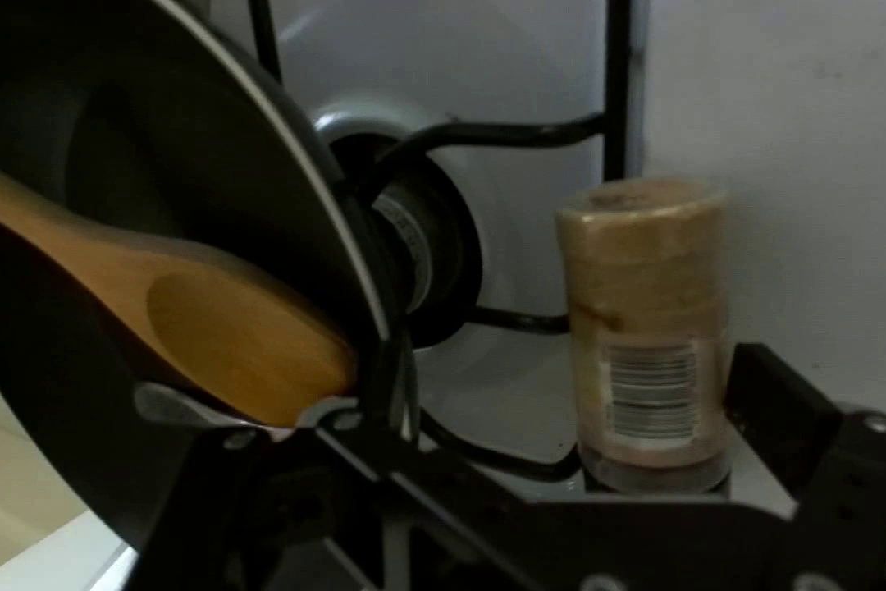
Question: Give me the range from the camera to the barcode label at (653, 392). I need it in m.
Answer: About 0.165 metres.

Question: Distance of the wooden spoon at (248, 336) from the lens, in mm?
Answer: 212 millimetres or so.

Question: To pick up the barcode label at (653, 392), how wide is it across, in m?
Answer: Looks like 0.023 metres.

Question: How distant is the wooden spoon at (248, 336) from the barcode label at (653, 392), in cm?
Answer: Around 13.6 centimetres, point to point.

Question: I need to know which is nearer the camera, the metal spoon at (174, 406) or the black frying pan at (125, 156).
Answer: The black frying pan sits closer.

